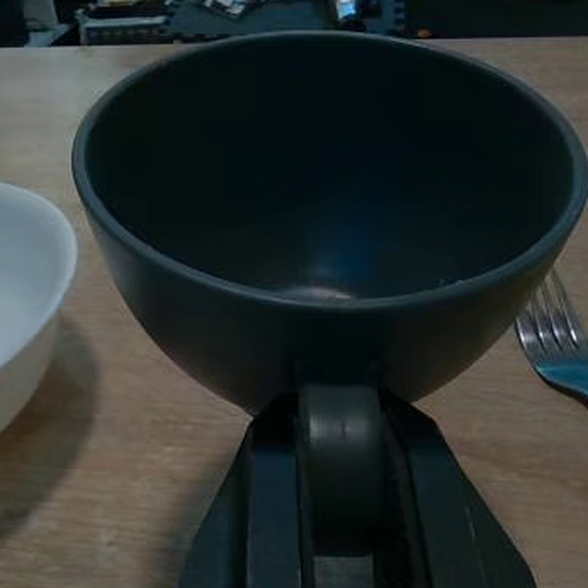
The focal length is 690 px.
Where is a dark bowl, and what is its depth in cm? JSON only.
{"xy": [320, 206], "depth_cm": 16.6}
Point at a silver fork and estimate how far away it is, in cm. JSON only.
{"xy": [551, 332], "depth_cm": 23.1}
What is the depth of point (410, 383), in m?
0.11
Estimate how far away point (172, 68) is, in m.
0.14
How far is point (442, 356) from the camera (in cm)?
10.2
